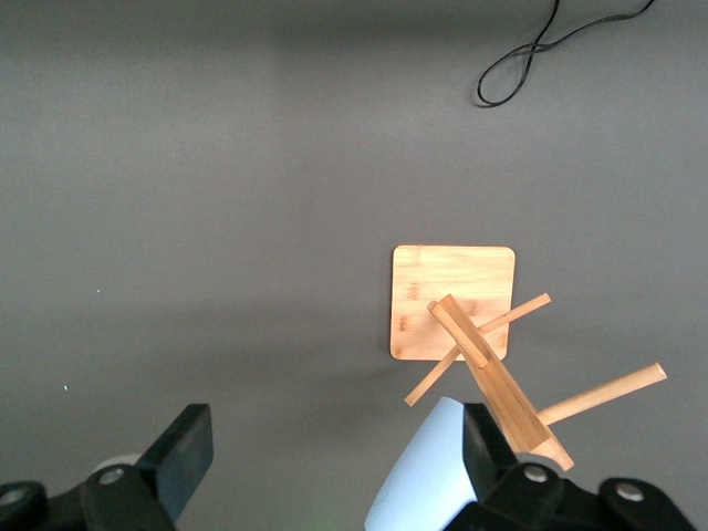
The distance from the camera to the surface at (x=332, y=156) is 55.4 cm.
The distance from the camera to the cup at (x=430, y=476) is 30.8 cm.
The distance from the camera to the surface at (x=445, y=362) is 49.2 cm.
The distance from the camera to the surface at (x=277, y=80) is 53.6 cm.
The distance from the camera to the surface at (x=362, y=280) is 58.7 cm.
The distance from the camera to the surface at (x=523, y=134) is 54.6 cm.
